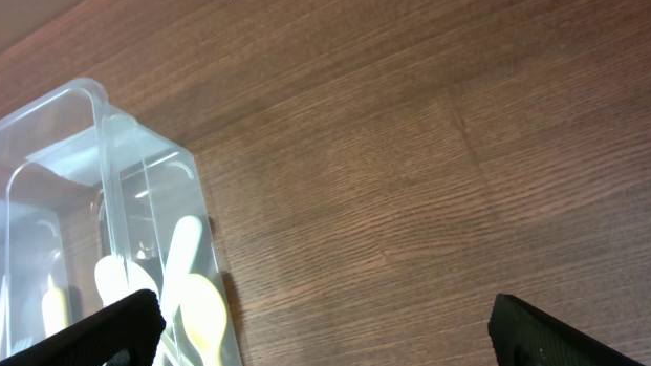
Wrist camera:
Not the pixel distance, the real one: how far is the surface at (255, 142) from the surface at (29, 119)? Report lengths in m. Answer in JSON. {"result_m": 0.141}
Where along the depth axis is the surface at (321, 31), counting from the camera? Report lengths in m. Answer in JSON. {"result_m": 0.278}
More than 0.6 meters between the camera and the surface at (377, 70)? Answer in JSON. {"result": false}
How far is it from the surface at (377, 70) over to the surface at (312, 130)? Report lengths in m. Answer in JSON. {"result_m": 0.066}
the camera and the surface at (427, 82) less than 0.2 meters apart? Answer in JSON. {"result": false}
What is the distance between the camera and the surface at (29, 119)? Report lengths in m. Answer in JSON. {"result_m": 0.207}
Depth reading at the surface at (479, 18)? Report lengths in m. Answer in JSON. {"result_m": 0.242}
